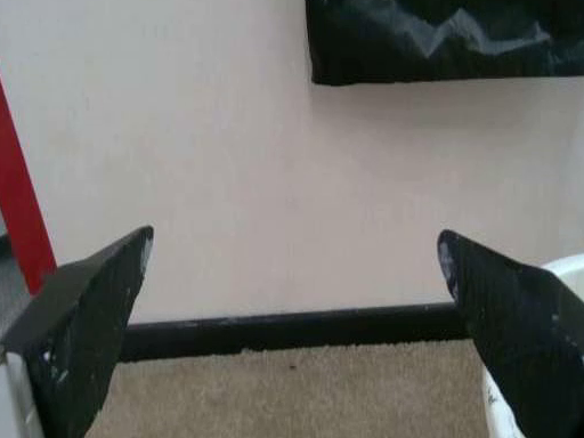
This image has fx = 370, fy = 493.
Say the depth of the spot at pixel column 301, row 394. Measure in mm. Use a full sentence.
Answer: The distance between the lens and the spot at pixel column 301, row 394 is 524 mm.
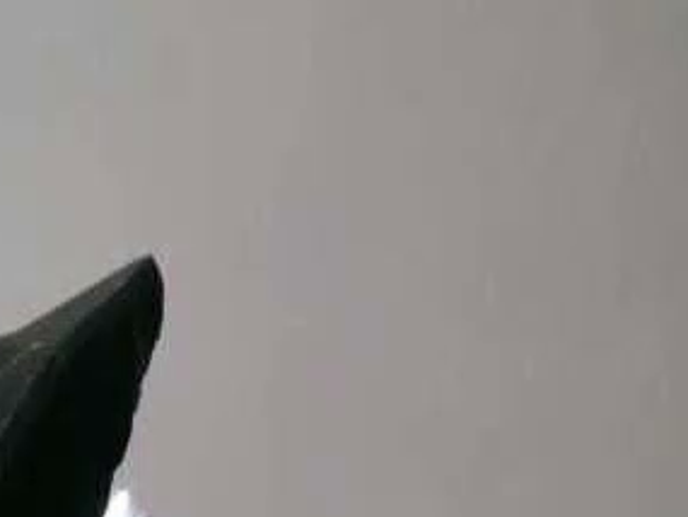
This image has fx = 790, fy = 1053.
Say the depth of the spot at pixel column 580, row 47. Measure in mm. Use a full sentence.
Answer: The distance between the lens and the spot at pixel column 580, row 47 is 217 mm.
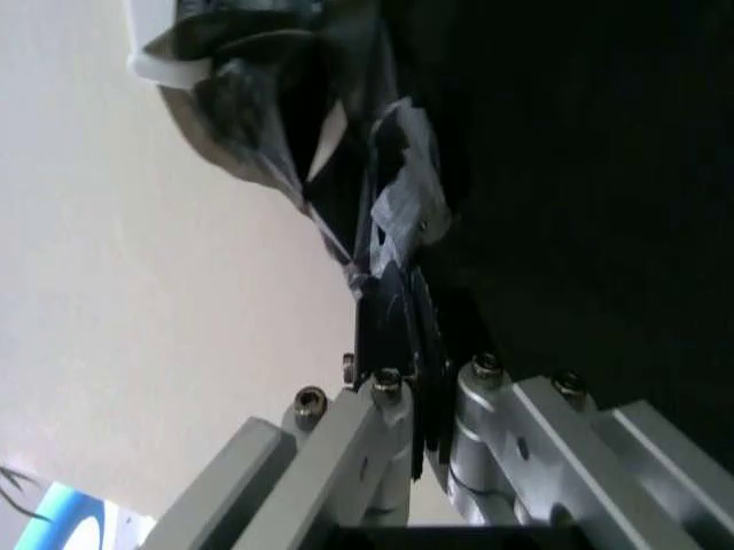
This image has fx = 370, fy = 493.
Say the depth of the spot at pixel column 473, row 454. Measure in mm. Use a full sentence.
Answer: The distance between the lens and the spot at pixel column 473, row 454 is 90 mm.
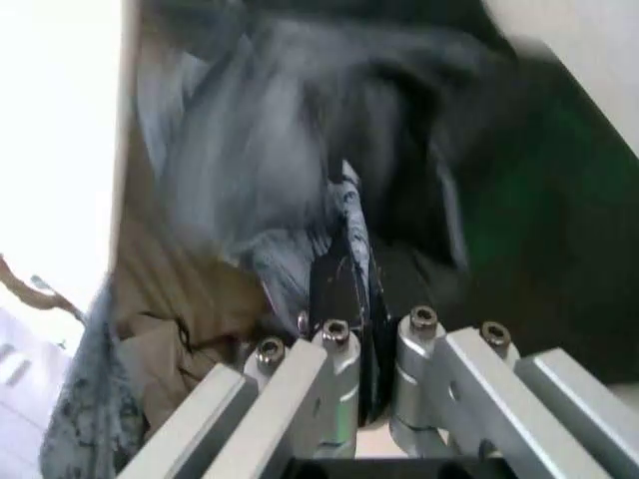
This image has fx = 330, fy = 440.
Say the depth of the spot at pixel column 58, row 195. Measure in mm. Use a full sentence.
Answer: The distance between the lens and the spot at pixel column 58, row 195 is 471 mm.
